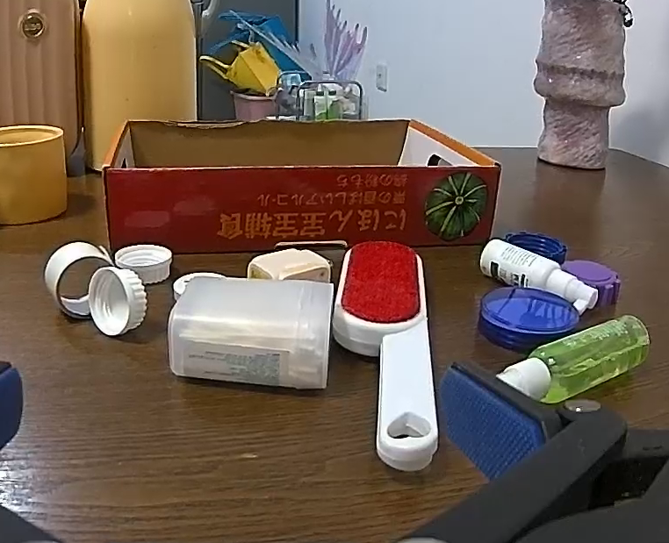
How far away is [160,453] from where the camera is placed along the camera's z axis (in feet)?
0.92

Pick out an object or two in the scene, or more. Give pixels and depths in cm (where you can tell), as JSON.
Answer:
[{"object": "small white spray bottle", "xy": [535, 271], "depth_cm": 45.6}, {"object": "red-and-white lint brush", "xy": [390, 324], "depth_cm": 36.2}, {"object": "yellow thermos", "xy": [144, 34], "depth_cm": 67.1}, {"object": "blue lid", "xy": [526, 315], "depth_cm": 40.3}, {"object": "red cardboard box", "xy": [298, 201], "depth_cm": 50.6}, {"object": "clear plastic container", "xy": [249, 346]}]

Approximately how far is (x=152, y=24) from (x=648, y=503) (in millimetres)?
714

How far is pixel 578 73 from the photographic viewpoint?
823 millimetres

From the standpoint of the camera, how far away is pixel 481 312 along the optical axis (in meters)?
0.41

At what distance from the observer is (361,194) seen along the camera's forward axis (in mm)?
516

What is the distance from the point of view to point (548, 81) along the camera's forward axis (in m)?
0.86

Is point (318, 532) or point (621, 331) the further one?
point (621, 331)

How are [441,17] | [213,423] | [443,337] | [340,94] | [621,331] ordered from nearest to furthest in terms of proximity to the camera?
[213,423] < [621,331] < [443,337] < [441,17] < [340,94]

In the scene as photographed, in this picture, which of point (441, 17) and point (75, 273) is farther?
point (441, 17)

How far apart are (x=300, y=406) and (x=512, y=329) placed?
14.1 cm

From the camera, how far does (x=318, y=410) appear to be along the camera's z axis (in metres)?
0.33

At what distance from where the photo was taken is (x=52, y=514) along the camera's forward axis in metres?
0.23

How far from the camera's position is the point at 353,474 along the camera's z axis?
0.920 feet

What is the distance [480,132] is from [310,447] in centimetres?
141.4

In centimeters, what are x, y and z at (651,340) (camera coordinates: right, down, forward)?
(21.7, 5.0, 40.9)

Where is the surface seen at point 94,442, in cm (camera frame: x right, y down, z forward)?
(-10.8, 8.1, 28.2)

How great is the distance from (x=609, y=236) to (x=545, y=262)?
196mm
